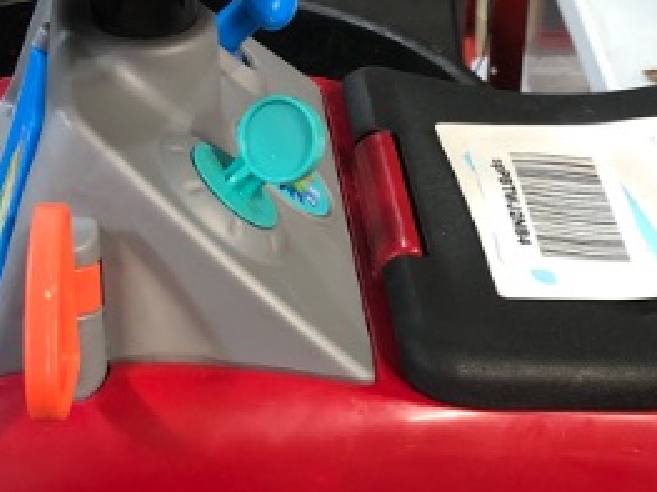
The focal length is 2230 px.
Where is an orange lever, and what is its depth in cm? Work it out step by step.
Position in the image: (53, 313)
Endpoints: (51, 418), (58, 206)
Size in the image = √((58 - 51)² + (418 - 206)²) = 212 px
Actual size ≈ 7.6 cm
Distance = focal length × actual size / size in the image = 2230 × 7.6 / 212 = 79.9 cm
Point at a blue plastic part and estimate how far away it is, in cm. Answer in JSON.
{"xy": [11, 188], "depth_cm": 86.6}
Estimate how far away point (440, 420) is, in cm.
86.4
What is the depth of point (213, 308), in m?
0.852
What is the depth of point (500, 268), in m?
0.922
